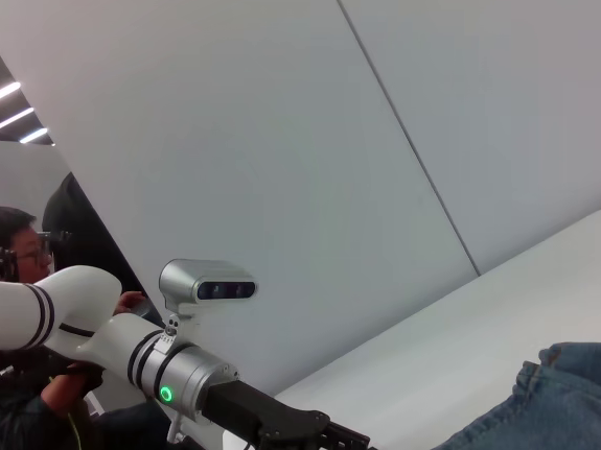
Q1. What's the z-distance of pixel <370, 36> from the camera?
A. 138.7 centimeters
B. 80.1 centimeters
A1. B. 80.1 centimeters

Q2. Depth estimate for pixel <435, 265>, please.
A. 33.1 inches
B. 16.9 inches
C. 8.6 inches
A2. A. 33.1 inches

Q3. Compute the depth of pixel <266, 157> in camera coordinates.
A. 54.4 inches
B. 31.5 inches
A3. B. 31.5 inches

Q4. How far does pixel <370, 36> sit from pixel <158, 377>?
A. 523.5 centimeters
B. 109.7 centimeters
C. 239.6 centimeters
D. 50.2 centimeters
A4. D. 50.2 centimeters

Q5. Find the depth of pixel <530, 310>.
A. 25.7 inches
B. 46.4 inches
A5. A. 25.7 inches

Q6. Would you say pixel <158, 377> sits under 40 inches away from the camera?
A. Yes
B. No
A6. A. Yes

